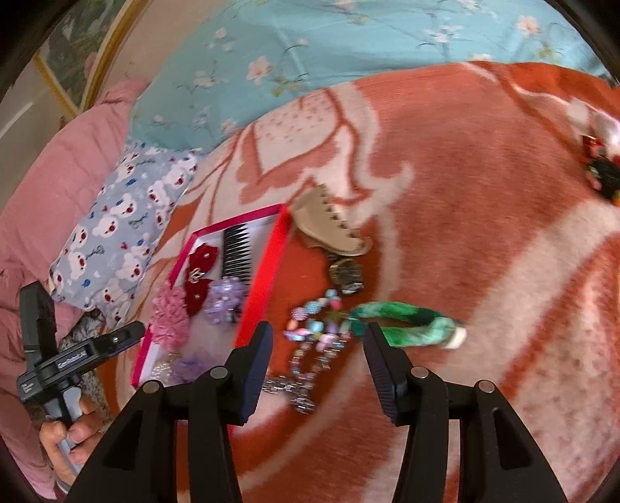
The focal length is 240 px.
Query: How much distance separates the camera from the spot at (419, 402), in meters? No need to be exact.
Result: The spot at (419, 402) sits about 0.06 m away.
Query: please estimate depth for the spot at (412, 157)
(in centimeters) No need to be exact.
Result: That's 26 cm.
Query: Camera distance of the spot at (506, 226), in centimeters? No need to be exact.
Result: 15 cm.
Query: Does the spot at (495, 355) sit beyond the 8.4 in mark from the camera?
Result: No
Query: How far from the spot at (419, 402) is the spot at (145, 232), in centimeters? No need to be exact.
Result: I'd say 64 cm.
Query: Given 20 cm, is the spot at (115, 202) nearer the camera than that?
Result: No
